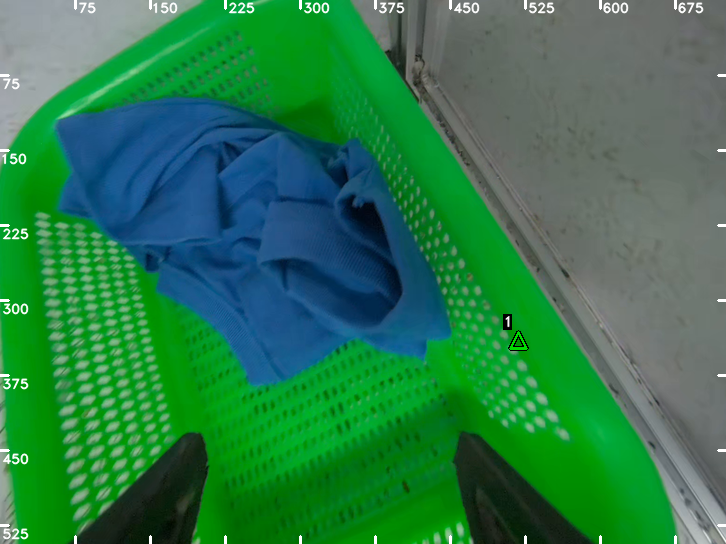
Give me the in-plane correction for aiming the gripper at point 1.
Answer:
Right 8.3 cm / up 0.1 cm
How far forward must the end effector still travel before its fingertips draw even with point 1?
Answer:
Approximately 4.8 cm
